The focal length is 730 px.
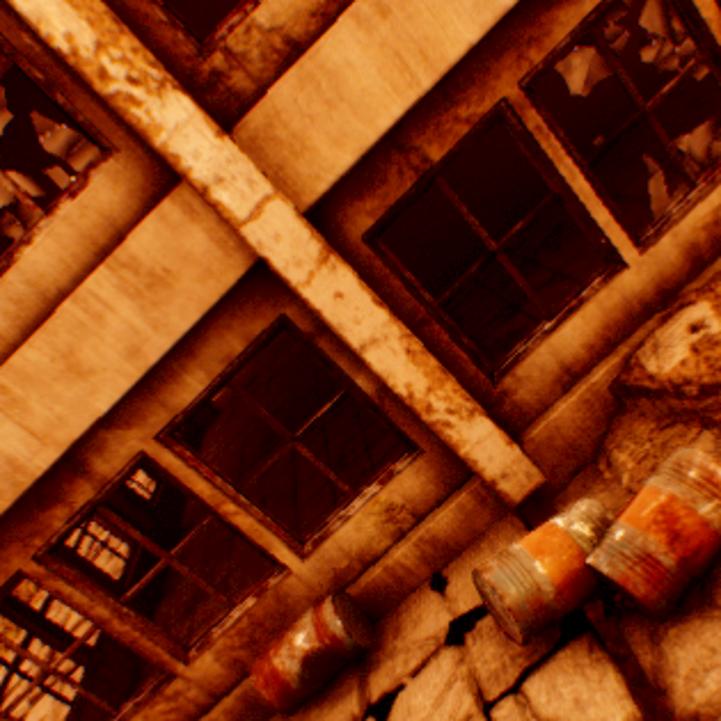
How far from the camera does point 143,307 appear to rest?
17.2 ft

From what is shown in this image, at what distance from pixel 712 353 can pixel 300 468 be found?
18.3 feet

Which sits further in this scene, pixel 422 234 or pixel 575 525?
pixel 422 234

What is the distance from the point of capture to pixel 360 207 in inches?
210

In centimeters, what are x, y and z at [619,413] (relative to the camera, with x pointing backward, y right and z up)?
(-572, 209, -44)

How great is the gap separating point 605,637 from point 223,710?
3.53m

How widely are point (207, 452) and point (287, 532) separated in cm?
856

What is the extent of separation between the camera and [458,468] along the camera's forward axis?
5.90 m

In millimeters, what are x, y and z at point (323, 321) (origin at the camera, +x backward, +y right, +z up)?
(-5307, -237, 242)

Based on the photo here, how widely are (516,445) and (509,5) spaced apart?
3039 mm

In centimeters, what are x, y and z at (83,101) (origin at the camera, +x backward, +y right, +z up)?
(-502, -171, 158)

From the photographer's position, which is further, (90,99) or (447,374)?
(447,374)

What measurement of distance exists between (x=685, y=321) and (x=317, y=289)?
9.05 ft

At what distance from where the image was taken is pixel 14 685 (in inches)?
530

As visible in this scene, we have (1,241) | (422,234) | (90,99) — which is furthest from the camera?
(1,241)

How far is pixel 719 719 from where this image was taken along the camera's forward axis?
3.36m

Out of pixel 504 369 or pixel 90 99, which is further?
pixel 504 369

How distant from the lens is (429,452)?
5.84 m

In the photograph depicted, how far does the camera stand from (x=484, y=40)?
5131 mm

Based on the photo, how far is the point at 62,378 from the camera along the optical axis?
17.4 feet

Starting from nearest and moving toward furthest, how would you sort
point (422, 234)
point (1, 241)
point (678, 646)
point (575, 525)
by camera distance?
point (678, 646)
point (575, 525)
point (422, 234)
point (1, 241)

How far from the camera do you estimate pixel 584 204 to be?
17.9 feet

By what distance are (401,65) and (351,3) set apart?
19.1 inches
